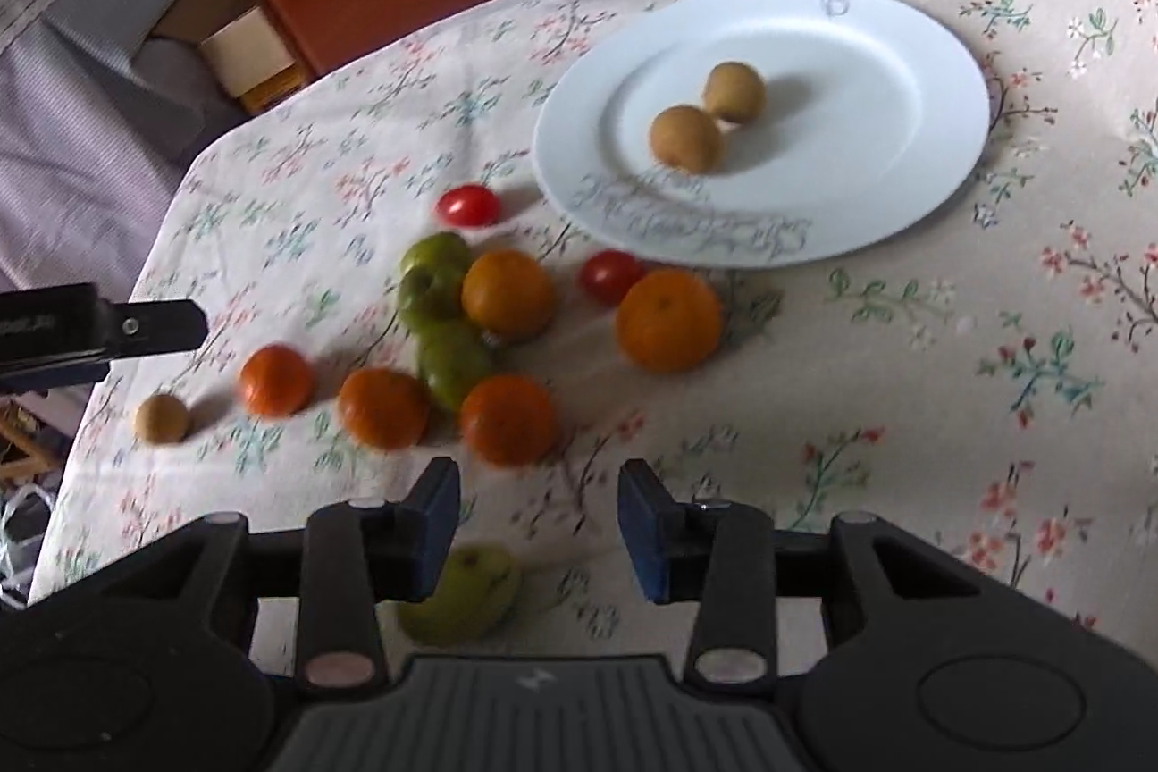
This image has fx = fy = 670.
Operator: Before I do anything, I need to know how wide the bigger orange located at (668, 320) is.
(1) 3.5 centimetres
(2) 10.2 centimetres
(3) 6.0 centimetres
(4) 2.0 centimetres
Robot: (1)
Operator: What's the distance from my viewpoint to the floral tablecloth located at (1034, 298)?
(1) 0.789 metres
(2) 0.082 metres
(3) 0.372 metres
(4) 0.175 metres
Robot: (4)
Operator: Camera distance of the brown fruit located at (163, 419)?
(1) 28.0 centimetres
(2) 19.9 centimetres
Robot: (1)
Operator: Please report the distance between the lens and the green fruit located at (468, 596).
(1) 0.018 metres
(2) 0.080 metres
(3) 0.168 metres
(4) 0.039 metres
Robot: (3)
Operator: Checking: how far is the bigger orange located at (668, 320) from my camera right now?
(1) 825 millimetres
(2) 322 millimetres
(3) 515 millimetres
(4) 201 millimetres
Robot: (4)
